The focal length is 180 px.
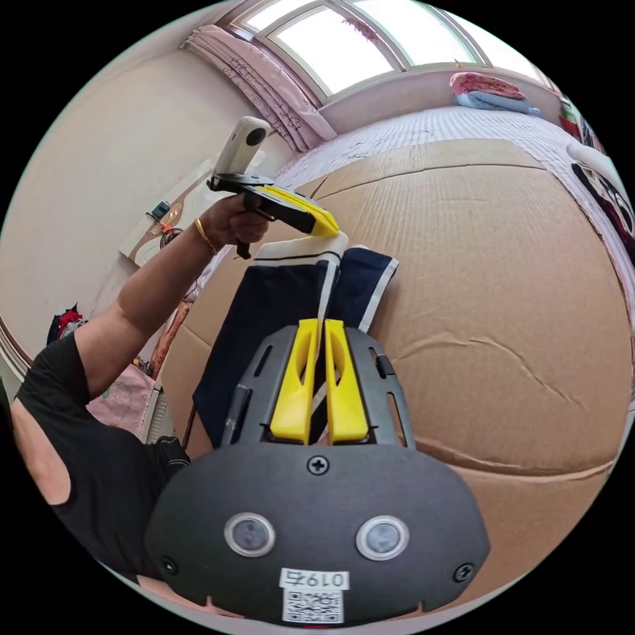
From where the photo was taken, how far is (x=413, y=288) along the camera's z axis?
24.8cm

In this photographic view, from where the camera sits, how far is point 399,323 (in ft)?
0.772

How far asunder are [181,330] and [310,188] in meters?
0.978

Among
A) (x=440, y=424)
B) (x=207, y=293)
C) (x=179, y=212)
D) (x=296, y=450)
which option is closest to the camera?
(x=296, y=450)

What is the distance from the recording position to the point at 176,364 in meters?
0.667

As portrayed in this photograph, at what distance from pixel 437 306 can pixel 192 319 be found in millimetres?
972

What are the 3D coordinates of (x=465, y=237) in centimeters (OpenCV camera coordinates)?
(24.2, -13.7, 22.8)

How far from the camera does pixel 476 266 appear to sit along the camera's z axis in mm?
201

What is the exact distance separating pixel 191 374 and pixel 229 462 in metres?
0.649

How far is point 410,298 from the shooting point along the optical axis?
0.243 meters

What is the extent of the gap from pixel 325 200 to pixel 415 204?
1.165 feet

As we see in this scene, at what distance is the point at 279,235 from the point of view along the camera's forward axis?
0.604m

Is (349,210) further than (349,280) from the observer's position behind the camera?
Yes

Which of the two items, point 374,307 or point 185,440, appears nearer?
point 374,307

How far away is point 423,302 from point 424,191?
31.5 centimetres

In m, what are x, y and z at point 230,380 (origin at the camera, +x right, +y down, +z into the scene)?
(-0.181, 0.122, 0.348)

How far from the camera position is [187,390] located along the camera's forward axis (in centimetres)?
49.7

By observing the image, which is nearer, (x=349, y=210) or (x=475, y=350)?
(x=475, y=350)

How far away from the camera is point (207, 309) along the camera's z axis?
0.716 meters

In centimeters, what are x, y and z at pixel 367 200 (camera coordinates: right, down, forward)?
(13.4, -32.5, 42.9)

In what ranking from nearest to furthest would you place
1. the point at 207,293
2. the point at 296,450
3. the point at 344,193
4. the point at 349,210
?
1. the point at 296,450
2. the point at 349,210
3. the point at 344,193
4. the point at 207,293

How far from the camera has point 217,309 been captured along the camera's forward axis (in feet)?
2.109

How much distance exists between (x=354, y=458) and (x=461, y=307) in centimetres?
23.5
